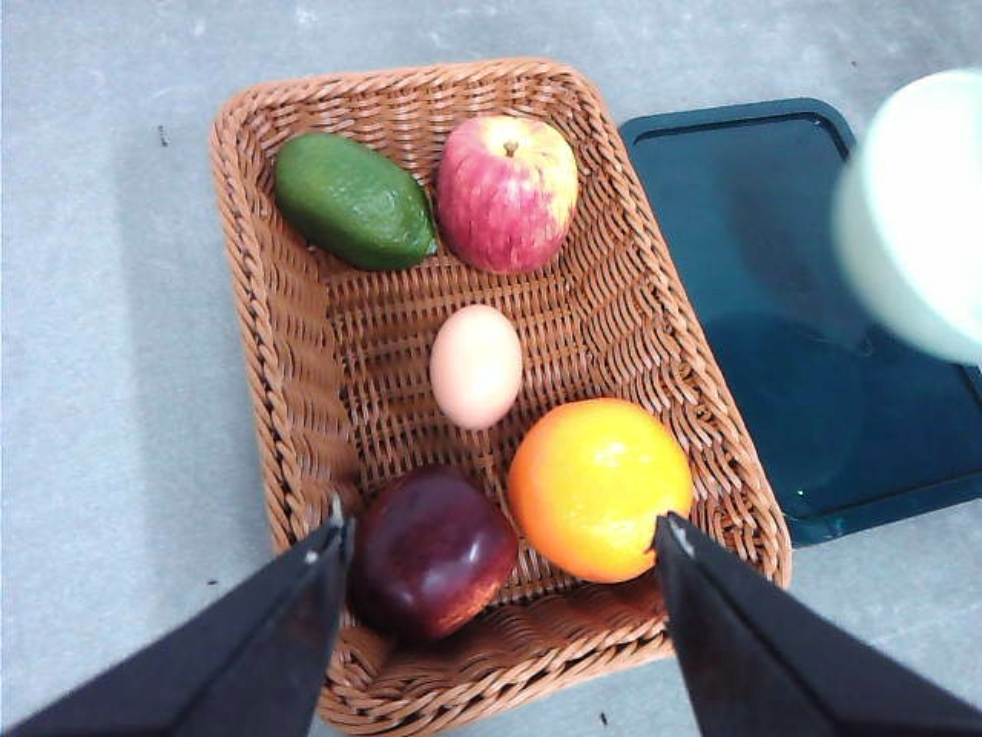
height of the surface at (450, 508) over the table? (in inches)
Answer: It's 2.8 in up.
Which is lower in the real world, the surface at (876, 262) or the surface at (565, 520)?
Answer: The surface at (565, 520) is lower.
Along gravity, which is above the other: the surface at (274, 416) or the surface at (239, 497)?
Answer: The surface at (274, 416) is higher.
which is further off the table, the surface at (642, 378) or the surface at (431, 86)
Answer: The surface at (431, 86) is higher.
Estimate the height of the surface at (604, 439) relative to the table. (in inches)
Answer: Its height is 2.9 in.
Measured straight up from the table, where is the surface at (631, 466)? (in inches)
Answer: Its height is 2.9 in.
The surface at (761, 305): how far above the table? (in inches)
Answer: Its height is 0.0 in.
